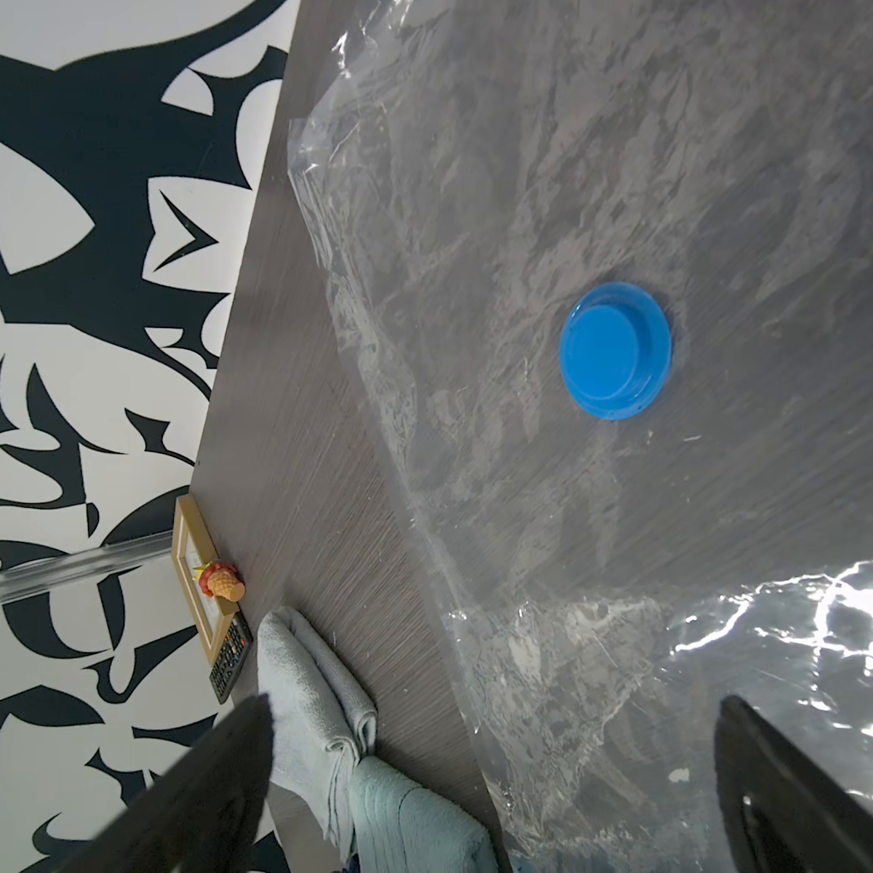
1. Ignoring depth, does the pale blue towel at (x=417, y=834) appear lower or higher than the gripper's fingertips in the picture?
The pale blue towel at (x=417, y=834) is lower in the picture.
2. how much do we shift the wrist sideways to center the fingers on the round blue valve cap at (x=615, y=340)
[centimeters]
4.5 cm to the right, more or less.
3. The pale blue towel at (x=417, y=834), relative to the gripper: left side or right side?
Left, judging by the image.
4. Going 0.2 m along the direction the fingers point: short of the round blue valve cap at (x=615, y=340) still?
Nope.
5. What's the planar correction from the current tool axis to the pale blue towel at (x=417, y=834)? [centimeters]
It's 6.1 cm to the left and 30.5 cm down in the gripper's frame.
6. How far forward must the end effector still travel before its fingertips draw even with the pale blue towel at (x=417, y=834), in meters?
Something like 0.133 m.
